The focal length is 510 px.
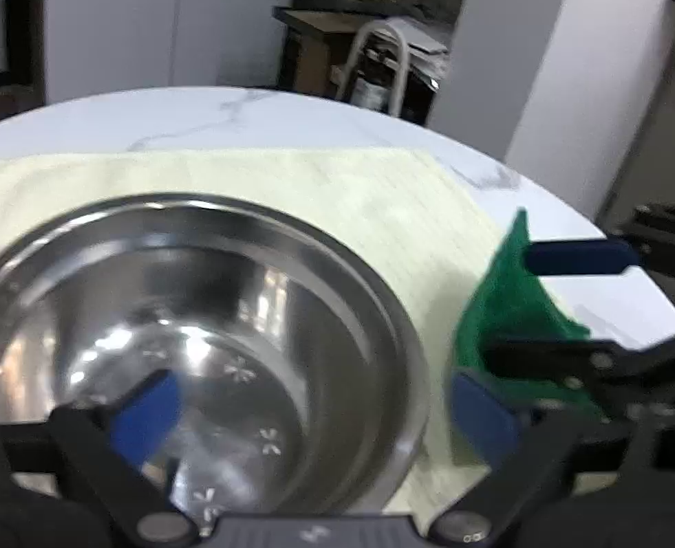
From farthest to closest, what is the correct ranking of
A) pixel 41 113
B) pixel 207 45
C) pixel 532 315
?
pixel 207 45
pixel 41 113
pixel 532 315

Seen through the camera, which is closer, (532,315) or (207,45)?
(532,315)

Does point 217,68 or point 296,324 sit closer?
point 296,324

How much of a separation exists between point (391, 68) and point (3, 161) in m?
1.032

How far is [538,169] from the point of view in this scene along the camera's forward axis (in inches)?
48.61

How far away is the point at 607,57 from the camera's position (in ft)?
3.597

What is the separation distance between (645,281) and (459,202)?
0.159m

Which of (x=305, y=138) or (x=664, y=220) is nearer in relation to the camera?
(x=664, y=220)

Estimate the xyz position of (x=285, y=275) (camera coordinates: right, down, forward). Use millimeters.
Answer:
(-20, 1, 191)

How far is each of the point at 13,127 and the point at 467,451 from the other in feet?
1.176

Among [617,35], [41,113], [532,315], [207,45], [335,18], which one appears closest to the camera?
[532,315]

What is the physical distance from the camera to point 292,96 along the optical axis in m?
0.431

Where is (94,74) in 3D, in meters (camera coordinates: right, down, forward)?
(-0.836, -0.689, 1.524)

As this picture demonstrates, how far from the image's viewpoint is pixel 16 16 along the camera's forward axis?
5.053ft

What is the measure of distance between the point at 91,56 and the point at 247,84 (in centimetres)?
66.5

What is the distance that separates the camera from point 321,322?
0.186 meters

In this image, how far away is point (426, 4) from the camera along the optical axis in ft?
6.789

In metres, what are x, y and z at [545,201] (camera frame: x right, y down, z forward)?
(0.170, -0.058, 0.388)

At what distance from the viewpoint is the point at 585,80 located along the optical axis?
1.102 metres

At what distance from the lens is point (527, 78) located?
993 mm

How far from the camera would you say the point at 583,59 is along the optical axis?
3.403ft

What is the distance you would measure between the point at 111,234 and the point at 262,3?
6.063ft

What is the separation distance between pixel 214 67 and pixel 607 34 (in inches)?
54.74
